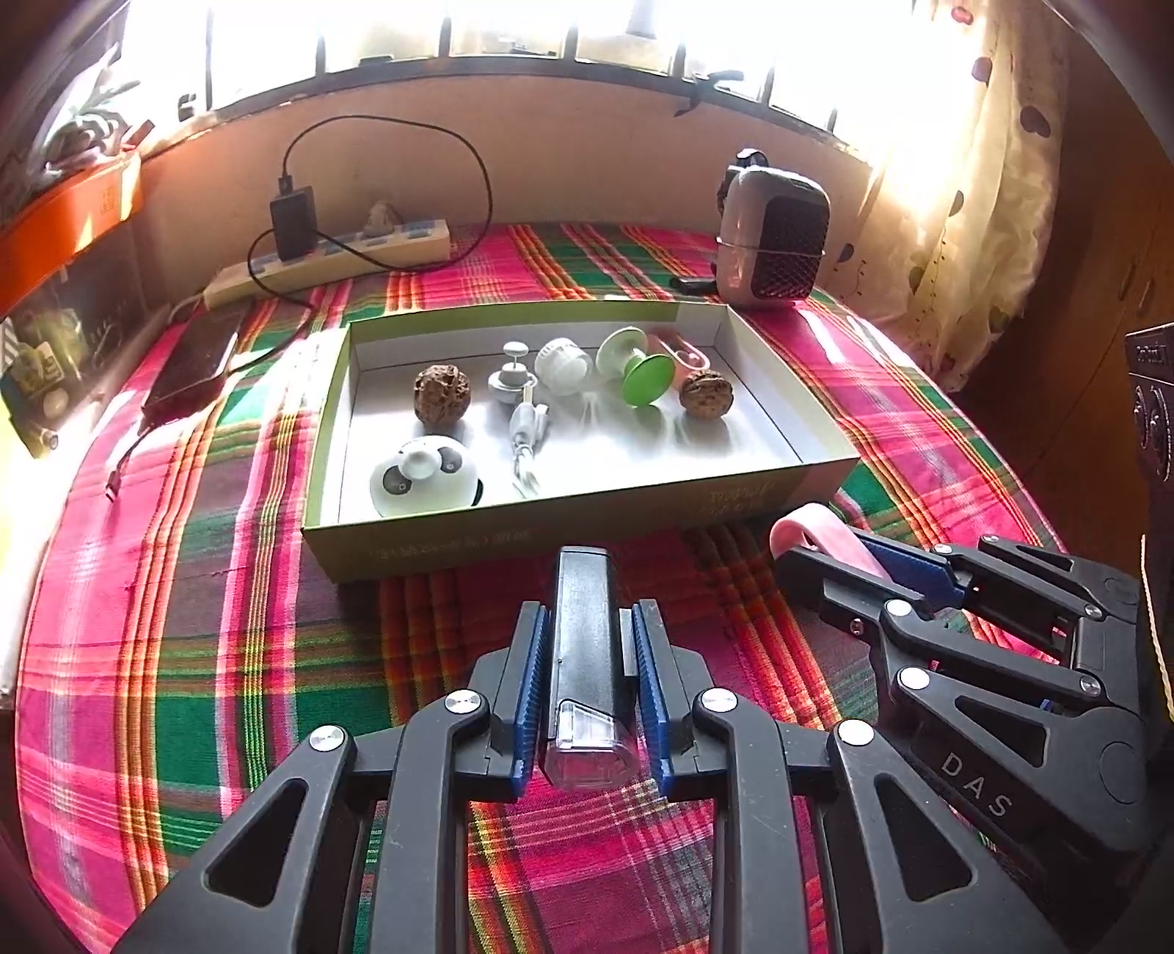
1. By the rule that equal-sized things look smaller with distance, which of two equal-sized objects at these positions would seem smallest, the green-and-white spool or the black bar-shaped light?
The green-and-white spool.
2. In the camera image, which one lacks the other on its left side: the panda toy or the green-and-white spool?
The panda toy.
